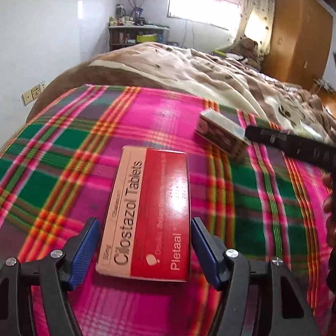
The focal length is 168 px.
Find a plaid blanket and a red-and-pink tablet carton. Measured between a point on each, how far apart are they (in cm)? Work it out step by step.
Plaid blanket: at (43, 159), depth ≈ 16.0 cm
Red-and-pink tablet carton: at (147, 214), depth ≈ 11.0 cm
Offset across the image ≈ 12.2 cm
Depth offset = 16.0 − 11.0 = 5.0 cm
Straight-line distance = √(offset across the image² + depth offset²) = √(12.2² + 5.0²) = 13.2 cm
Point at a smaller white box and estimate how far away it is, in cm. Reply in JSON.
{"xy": [222, 134], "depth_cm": 17.5}
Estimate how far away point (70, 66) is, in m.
1.183
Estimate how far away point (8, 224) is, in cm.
11.1
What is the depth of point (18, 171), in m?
0.148
